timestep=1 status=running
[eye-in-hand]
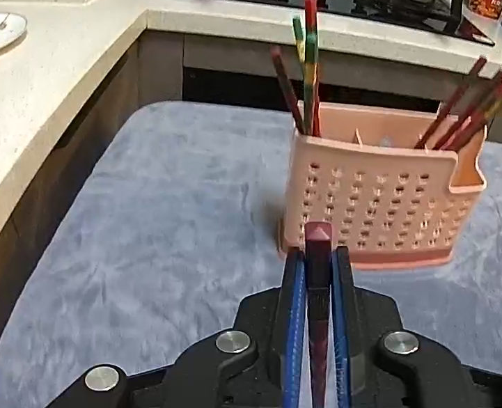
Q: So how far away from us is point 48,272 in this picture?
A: The distance between the lens and point 48,272 is 15.1 inches.
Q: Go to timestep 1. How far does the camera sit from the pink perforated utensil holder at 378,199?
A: Along the camera's viewing axis, the pink perforated utensil holder at 378,199 is 14.2 inches out.
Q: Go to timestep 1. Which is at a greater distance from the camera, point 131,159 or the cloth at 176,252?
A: Seen from the camera, of point 131,159 and the cloth at 176,252 the further one is point 131,159.
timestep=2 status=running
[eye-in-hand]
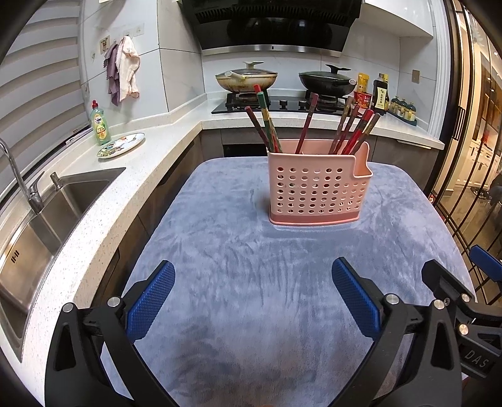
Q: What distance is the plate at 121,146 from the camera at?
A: The plate at 121,146 sits 22.8 inches from the camera.
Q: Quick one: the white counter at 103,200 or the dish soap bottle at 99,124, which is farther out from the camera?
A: Of the two, the dish soap bottle at 99,124 and the white counter at 103,200, the farther is the dish soap bottle.
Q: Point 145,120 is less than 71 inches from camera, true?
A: yes
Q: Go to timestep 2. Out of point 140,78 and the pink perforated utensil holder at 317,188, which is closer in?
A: Point 140,78 and the pink perforated utensil holder at 317,188 differ in depth, and the closer of them is the pink perforated utensil holder at 317,188.
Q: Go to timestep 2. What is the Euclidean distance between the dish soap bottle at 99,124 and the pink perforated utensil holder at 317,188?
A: The real-world distance between the dish soap bottle at 99,124 and the pink perforated utensil holder at 317,188 is approximately 36.4 inches.
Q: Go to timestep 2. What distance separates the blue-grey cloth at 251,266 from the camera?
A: From where the picture was taken, the blue-grey cloth at 251,266 is about 11.6 inches away.
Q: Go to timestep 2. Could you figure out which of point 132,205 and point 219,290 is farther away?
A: Between point 219,290 and point 132,205, the one that lies farther from the camera is point 132,205.
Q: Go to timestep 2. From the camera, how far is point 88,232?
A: From the lens, point 88,232 is about 10.4 inches away.
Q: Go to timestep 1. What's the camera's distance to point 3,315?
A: The range from the camera to point 3,315 is 15.8 inches.
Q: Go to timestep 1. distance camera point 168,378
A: The distance between the lens and point 168,378 is 2.9 inches.
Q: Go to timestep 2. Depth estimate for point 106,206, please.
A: Relative to the camera, point 106,206 sits at a depth of 12.7 inches.
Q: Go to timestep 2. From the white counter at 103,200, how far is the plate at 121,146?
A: In the real scene, the white counter at 103,200 and the plate at 121,146 are separated by 14.0 inches, point to point.
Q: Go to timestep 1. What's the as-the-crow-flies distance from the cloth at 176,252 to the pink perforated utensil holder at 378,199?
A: Going straight from the cloth at 176,252 to the pink perforated utensil holder at 378,199 covers 7.9 inches.
